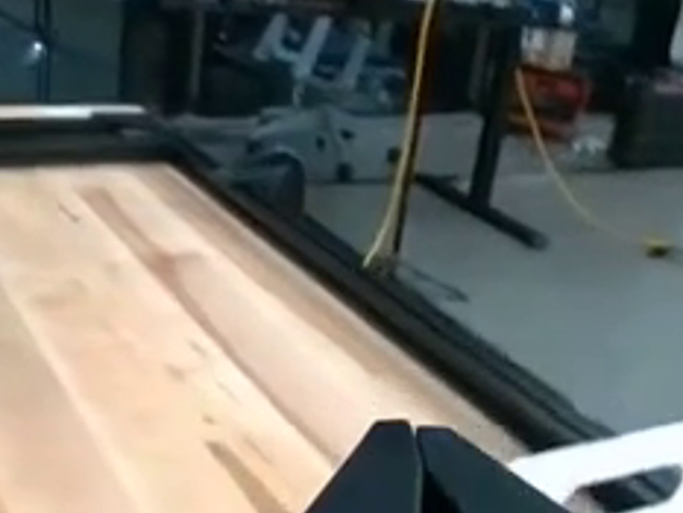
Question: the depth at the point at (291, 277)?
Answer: Around 2.0ft.

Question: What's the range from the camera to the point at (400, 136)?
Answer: The depth is 12.1ft.

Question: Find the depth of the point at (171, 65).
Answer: About 12.4ft from the camera.

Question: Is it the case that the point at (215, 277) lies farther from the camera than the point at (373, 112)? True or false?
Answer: false

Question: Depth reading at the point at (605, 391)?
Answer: Roughly 8.2ft from the viewpoint.

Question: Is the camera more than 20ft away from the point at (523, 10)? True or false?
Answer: false

